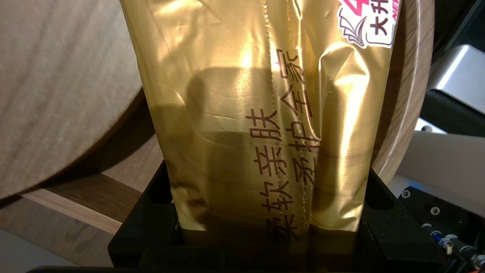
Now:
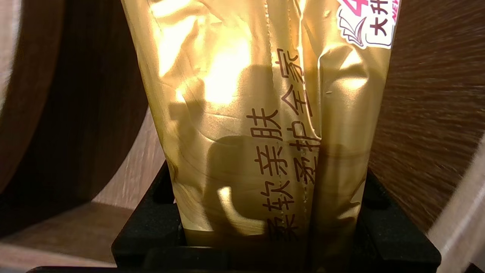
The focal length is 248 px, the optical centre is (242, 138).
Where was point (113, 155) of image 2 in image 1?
[128, 143]
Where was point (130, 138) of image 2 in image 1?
[145, 135]
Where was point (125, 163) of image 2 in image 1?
[135, 152]
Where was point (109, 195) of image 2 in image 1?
[114, 171]
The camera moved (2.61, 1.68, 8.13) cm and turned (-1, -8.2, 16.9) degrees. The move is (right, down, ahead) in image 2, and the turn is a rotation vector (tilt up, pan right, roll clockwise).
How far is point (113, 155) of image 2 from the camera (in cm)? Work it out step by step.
Same point in image 1: (128, 143)
Lens distortion: small
With the camera's turn undone = (128, 143) rotated by (1, 8.2, -16.9) degrees = (174, 165)
Shift in x = 174 - 113 = 61 px
Pixels from centre = 174 - 242 = -68 px
Depth = (focal length * move right - pixels from centre * move ahead) / shift = (248 * 2.61 - (-68) * 8.13) / 61 = (647.28 - (-552.84)) / 61 = 1200.12 / 61 = 19.7 cm
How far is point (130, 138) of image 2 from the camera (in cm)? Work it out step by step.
Same point in image 1: (145, 135)
Lens distortion: small
With the camera's turn undone = (145, 135) rotated by (1, 8.2, -16.9) degrees = (186, 153)
Shift in x = 186 - 130 = 56 px
Pixels from centre = 186 - 242 = -56 px
Depth = (focal length * move right - pixels from centre * move ahead) / shift = (248 * 2.61 - (-56) * 8.13) / 56 = (647.28 - (-455.28)) / 56 = 1102.56 / 56 = 19.7 cm
